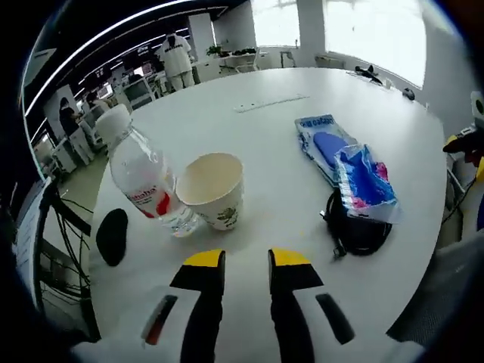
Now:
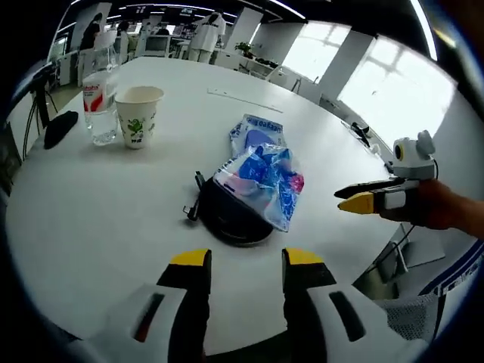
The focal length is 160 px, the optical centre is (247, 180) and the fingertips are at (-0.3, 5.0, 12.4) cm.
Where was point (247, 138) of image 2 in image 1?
[317, 145]
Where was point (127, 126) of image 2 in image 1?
[217, 219]
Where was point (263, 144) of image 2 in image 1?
[342, 148]
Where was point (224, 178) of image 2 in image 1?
[351, 207]
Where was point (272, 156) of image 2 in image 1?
[361, 159]
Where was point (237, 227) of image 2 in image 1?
[366, 238]
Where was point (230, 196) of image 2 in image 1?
[368, 221]
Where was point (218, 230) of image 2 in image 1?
[355, 249]
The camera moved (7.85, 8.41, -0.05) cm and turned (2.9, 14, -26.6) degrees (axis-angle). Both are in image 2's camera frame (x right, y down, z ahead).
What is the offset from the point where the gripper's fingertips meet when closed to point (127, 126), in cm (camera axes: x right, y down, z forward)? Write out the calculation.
In image 1: (217, 219)
Lens distortion: too large to triangulate
Depth by eye ≈ 16.0 cm
Right of the camera ≈ -16.0 cm
Down from the camera ≈ -7.2 cm
From the fingertips = (right, down, depth) − fingertips = (-16.0, -7.2, 16.0) − (-0.3, 5.0, 12.4) = (-15.7, -12.2, 3.6) cm
Between the fingers? no
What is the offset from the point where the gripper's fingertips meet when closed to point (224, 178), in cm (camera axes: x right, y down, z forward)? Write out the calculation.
In image 1: (351, 207)
Lens distortion: too large to triangulate
Depth by eye ≈ 17.3 cm
Right of the camera = (x − centre x) × depth / focal length = (224 − 247) × 17.3 / 160 = -2.5 cm
Down from the camera = (y − centre y) × depth / focal length = (178 − 180) × 17.3 / 160 = -0.2 cm
From the fingertips = (right, down, depth) − fingertips = (-2.5, -0.2, 17.3) − (-0.3, 5.0, 12.4) = (-2.2, -5.2, 4.9) cm
Between the fingers? no
